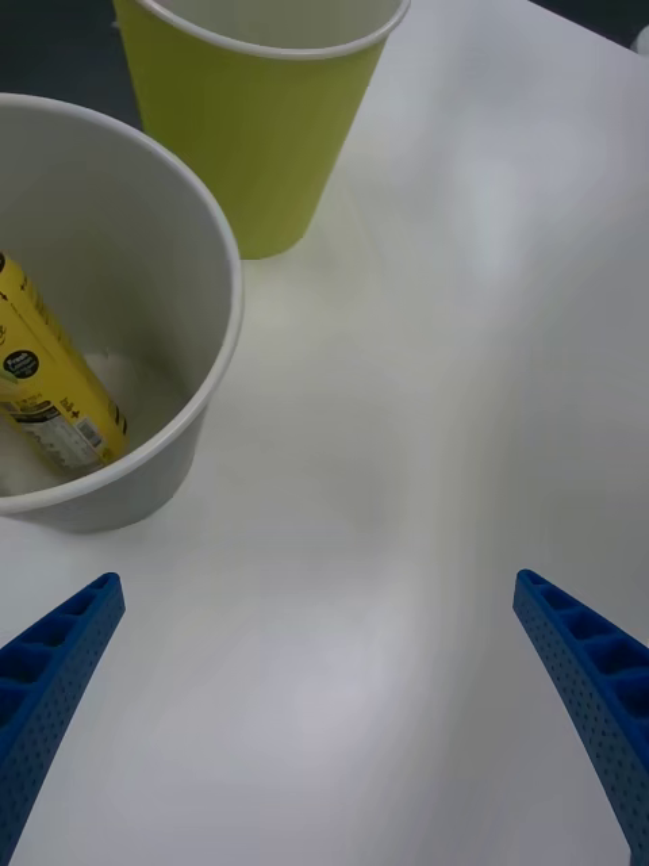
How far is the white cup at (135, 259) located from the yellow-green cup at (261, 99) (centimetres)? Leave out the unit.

13.0

